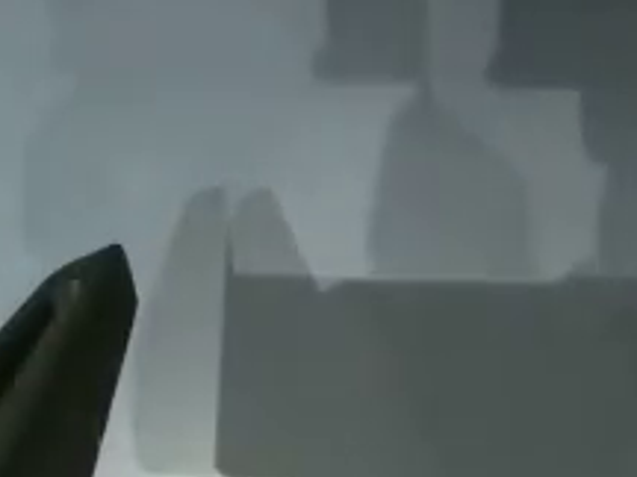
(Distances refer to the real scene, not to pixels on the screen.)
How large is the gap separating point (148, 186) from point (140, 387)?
34mm

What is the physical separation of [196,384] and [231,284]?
18mm

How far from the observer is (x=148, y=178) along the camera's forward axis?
0.171 meters

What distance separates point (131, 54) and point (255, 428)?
68 millimetres

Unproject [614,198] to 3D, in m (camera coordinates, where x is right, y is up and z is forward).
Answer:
(0.050, 0.007, 0.158)

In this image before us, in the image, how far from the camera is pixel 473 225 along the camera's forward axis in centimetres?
16.1

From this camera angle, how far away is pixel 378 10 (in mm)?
169

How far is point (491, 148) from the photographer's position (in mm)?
162

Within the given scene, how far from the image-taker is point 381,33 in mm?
168

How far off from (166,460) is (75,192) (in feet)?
0.158

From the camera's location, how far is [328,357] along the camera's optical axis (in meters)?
0.161

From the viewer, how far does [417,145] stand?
164 millimetres

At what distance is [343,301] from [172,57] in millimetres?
52

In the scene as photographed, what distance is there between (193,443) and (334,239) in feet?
0.135

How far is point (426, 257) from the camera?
0.161 meters

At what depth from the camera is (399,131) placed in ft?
0.542

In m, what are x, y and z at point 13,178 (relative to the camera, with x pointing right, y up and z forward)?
(-0.051, 0.010, 0.174)

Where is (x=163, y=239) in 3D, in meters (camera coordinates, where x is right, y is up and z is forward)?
(-0.025, -0.001, 0.168)
